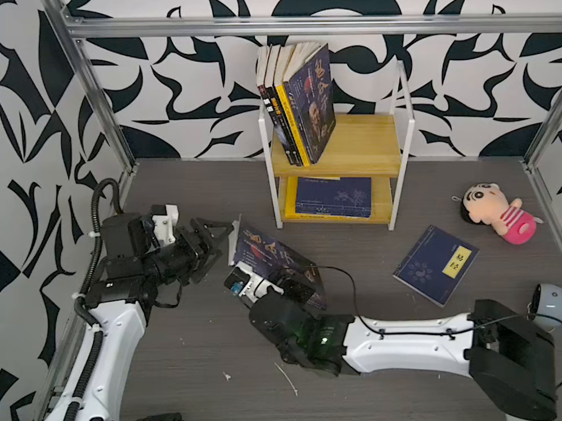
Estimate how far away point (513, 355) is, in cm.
50.3
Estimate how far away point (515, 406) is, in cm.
48.0
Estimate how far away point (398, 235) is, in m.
1.074
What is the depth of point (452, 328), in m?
0.503
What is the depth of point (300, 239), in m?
1.078
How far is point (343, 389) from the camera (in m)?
0.842
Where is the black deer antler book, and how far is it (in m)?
(292, 149), 0.899 m
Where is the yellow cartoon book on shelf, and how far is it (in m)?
(291, 211), 1.057 m
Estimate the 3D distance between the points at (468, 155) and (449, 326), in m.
0.892
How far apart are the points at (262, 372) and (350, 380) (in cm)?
17.7
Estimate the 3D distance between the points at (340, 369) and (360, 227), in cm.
52.6
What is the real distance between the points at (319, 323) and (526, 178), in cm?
89.1
